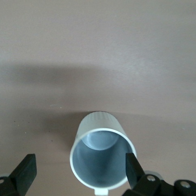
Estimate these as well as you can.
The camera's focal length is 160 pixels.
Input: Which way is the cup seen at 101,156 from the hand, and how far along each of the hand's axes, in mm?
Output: Right by 28 millimetres / down by 52 millimetres / forward by 100 millimetres
